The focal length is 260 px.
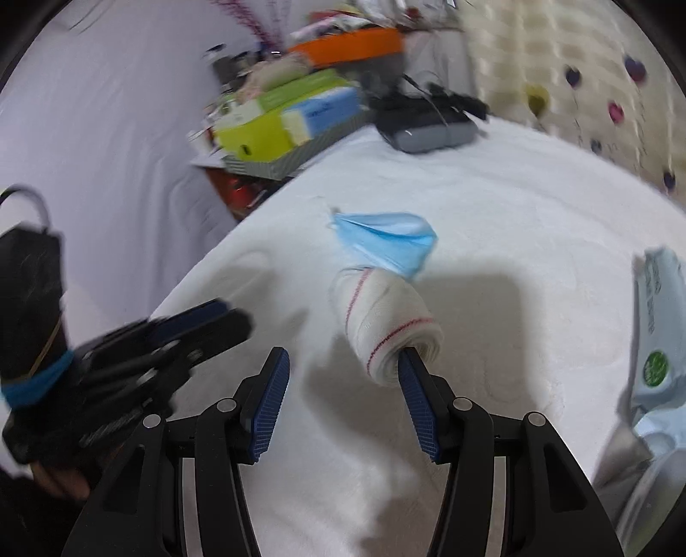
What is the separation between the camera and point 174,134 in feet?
2.32

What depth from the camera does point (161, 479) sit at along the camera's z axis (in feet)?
0.14

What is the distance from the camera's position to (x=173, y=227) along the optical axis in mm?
885

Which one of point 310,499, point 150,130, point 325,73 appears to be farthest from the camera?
point 150,130

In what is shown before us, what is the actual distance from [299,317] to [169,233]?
3.199 feet

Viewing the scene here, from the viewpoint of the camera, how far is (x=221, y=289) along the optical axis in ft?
0.82

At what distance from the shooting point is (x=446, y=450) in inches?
2.42

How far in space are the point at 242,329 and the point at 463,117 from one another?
0.37 metres

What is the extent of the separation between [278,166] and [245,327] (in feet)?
1.05

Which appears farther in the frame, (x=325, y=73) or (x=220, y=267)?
(x=325, y=73)

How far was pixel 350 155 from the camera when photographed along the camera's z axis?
13.92 inches

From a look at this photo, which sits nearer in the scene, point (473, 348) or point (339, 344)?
point (473, 348)

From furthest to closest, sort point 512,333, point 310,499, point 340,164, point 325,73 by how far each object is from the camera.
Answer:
point 325,73
point 340,164
point 512,333
point 310,499

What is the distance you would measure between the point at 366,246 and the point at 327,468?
0.516ft

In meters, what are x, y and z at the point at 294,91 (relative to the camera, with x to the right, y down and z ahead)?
(-0.086, -0.364, 0.388)

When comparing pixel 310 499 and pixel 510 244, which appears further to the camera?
pixel 510 244

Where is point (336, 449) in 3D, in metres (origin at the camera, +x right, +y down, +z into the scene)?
(-0.003, 0.097, 0.136)

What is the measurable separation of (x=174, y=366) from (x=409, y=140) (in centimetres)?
33.9

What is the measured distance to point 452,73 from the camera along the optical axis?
0.43 m

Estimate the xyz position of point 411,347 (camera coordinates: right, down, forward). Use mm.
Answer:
(32, 27, 116)

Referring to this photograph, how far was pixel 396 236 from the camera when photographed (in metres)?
0.19

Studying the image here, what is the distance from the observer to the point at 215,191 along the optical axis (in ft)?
3.10

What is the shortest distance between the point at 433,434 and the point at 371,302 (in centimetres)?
7.5
